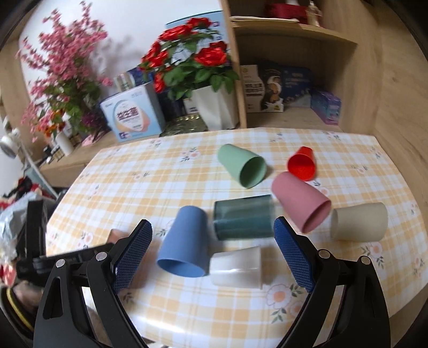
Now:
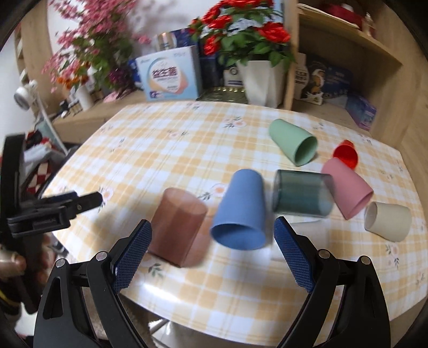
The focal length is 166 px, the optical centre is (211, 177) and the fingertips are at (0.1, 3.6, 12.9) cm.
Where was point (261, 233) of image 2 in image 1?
[195, 266]
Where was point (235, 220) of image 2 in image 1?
[171, 257]
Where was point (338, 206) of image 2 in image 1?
[295, 220]
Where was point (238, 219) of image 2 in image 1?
[174, 255]
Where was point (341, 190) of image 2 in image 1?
[291, 206]
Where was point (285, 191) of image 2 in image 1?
[221, 222]
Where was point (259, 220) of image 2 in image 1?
[194, 254]
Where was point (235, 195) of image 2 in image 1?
[174, 233]
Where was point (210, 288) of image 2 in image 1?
[170, 311]
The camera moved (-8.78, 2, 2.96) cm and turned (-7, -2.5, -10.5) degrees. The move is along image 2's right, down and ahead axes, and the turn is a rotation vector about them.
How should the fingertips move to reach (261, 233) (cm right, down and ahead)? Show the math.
In image 1: (195, 266)
Lens distortion: too large to triangulate
Estimated depth ~ 17.5 cm
Right of the camera ~ 5.7 cm
Down from the camera ~ 6.5 cm
Offset = (right, down, depth) - fingertips = (5.7, 6.5, 17.5) - (0.1, 3.6, 12.9) = (5.6, 2.9, 4.6) cm
Between the fingers? no
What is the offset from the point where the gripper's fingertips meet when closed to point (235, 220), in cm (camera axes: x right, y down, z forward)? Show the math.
In image 1: (171, 257)
Lens distortion: too large to triangulate
Estimated depth ~ 17.3 cm
Right of the camera ~ 2.6 cm
Down from the camera ~ 4.7 cm
Offset = (right, down, depth) - fingertips = (2.6, 4.7, 17.3) - (0.1, 3.6, 12.9) = (2.5, 1.1, 4.4) cm
Between the fingers? no
